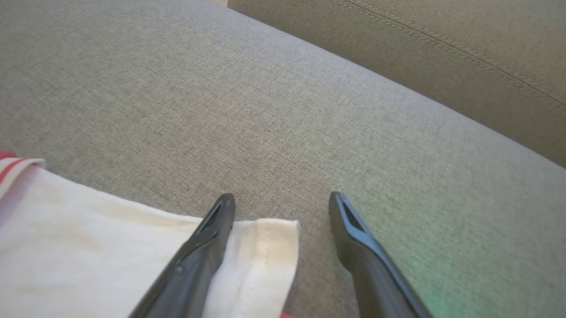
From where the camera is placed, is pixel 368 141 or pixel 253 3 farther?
pixel 253 3

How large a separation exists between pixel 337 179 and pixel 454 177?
6.9 cm

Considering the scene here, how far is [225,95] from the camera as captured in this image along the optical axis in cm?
16.9

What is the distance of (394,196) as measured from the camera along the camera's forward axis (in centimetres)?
14.0

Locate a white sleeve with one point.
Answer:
(89,236)

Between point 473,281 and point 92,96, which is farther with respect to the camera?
point 92,96

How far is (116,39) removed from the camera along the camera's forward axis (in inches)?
7.50

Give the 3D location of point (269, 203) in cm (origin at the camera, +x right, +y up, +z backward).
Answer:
(-0.7, -2.4, -13.0)

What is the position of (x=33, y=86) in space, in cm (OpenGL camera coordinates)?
(-17.7, 5.1, -15.6)

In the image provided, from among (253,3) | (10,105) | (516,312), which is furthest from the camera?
(253,3)

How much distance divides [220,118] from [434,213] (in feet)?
0.469

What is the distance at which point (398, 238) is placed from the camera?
0.128 meters

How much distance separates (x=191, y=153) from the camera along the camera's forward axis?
0.141 metres

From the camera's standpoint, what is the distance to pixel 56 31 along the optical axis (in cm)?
19.2

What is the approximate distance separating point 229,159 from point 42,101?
137mm

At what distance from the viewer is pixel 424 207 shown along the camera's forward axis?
0.139 meters

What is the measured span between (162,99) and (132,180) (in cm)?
6.3

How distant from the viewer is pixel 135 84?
0.166m
